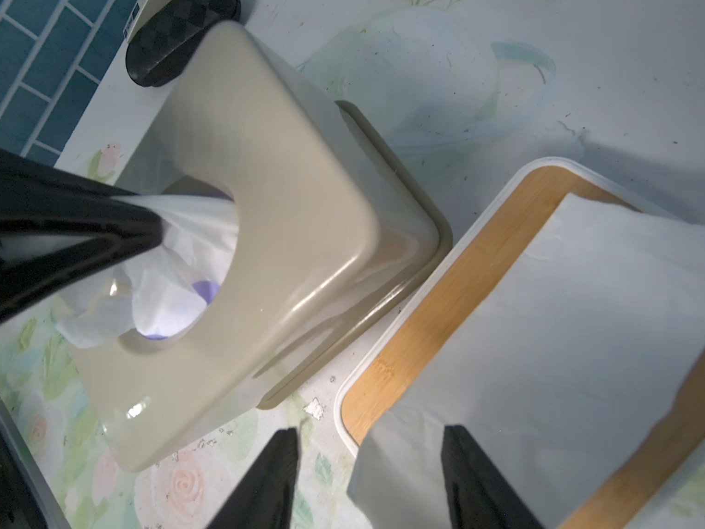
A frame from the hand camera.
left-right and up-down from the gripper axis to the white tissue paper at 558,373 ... Right 6.4cm, up 1.1cm
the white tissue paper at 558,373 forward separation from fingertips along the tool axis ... 1.4cm
